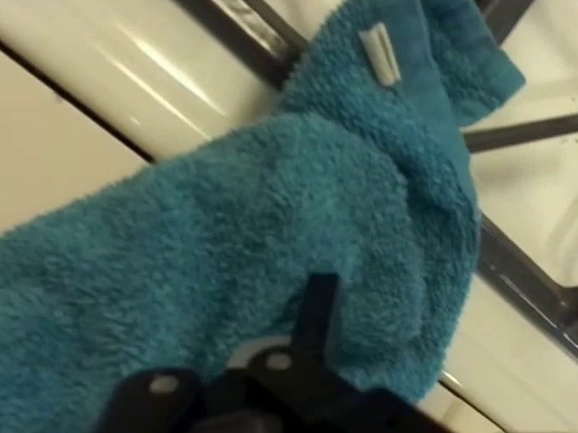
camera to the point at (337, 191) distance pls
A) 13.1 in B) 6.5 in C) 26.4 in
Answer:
B
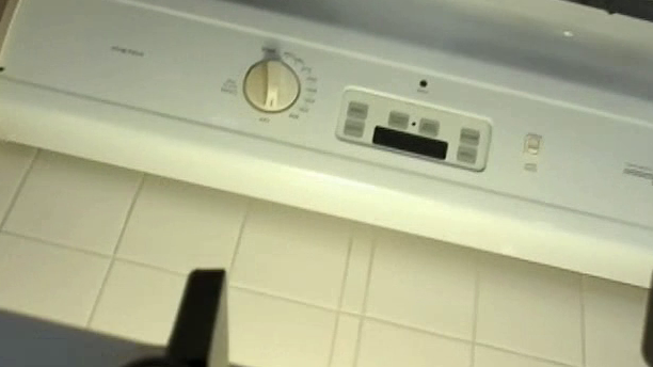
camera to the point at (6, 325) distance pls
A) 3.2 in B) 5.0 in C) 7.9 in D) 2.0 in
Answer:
C
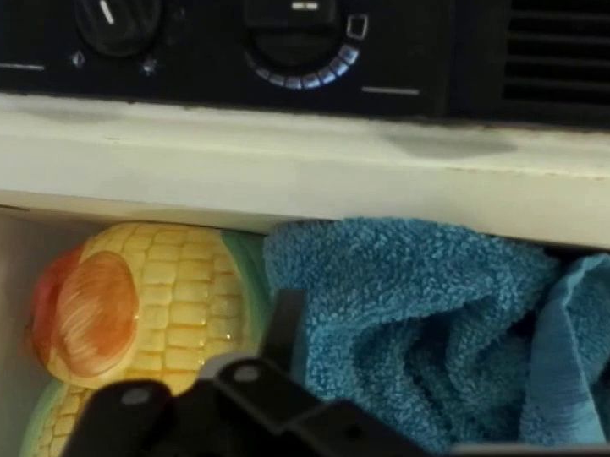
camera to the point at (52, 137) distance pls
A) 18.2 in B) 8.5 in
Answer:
B
